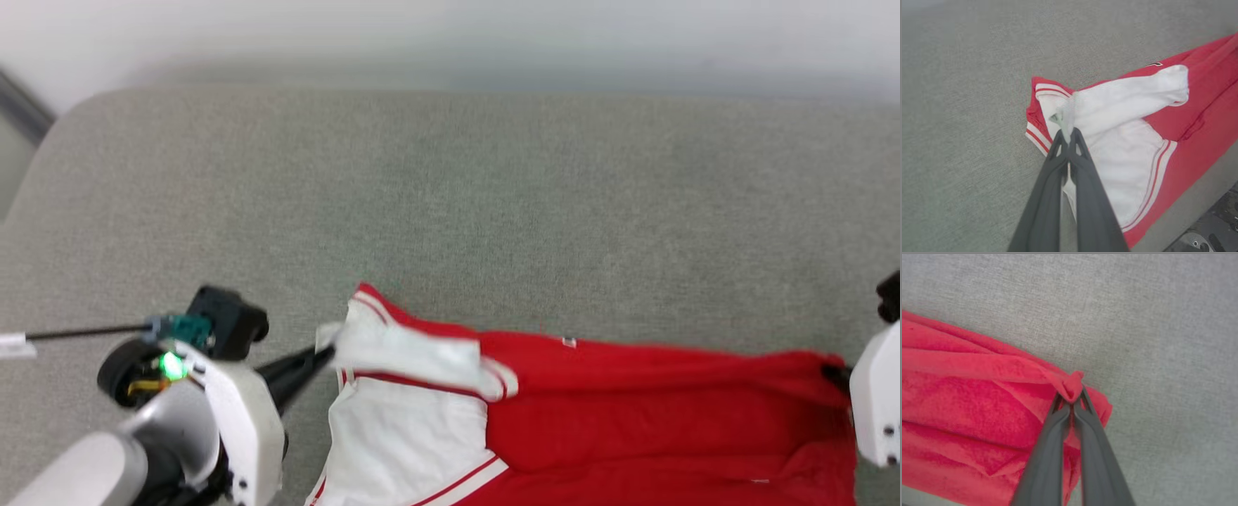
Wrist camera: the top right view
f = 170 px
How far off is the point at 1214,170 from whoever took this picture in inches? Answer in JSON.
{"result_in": 9.5}
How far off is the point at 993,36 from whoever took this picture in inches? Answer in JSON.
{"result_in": 10.4}
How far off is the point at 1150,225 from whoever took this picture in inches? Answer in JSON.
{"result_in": 8.2}
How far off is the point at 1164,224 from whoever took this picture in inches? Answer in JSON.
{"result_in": 8.3}
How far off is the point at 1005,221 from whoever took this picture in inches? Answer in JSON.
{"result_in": 7.5}
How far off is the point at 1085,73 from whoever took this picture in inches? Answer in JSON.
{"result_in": 9.8}
